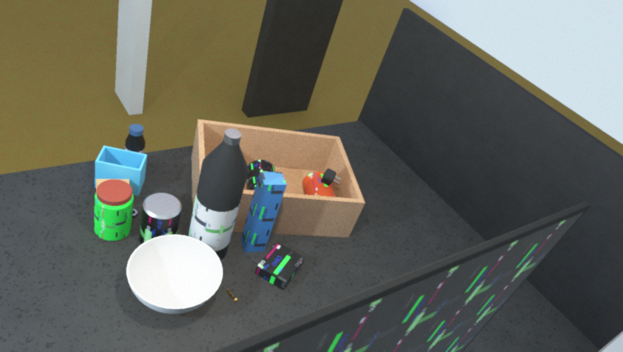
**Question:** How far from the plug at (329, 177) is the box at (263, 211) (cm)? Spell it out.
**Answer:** Twenty-five centimetres.

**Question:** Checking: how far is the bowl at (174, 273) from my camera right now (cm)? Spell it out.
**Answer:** Ninety-eight centimetres.

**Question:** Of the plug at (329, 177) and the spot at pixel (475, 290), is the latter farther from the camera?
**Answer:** No.

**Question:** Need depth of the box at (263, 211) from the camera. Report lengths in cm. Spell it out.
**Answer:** One hundred one centimetres.

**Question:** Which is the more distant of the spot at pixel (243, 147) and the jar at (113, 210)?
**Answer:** The spot at pixel (243, 147).

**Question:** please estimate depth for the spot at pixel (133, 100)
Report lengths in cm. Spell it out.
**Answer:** Two hundred seventy centimetres.

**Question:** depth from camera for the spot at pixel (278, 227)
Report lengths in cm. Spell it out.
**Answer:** One hundred fourteen centimetres.

